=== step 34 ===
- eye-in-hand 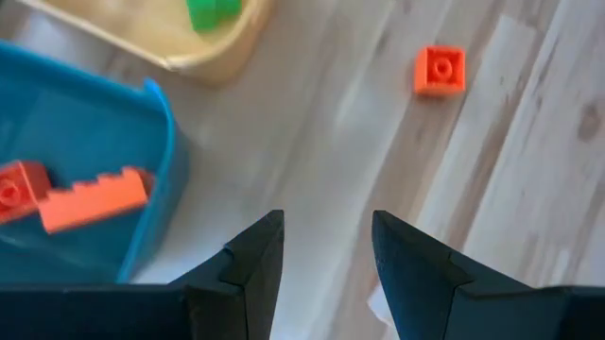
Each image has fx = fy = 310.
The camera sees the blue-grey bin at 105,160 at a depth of 22.7 cm.
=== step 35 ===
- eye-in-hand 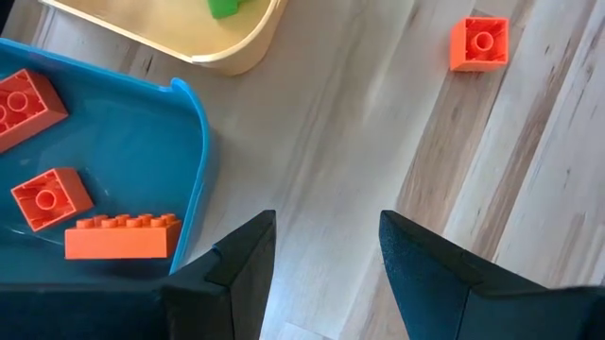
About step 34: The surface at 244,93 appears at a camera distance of 24.2 cm.
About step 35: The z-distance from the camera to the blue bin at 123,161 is 22.5 cm.
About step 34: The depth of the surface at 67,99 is 22.6 cm.
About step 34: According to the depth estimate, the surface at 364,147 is 24.7 cm from the camera.
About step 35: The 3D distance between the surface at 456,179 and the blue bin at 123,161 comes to 25.1 cm.
